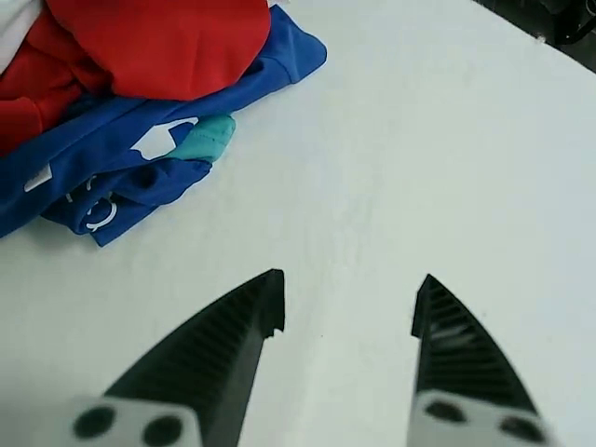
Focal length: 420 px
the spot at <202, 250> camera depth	11 in
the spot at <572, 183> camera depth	16 in
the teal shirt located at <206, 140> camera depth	10 in
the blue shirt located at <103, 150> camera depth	8 in
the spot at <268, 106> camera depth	13 in
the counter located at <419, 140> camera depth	14 in
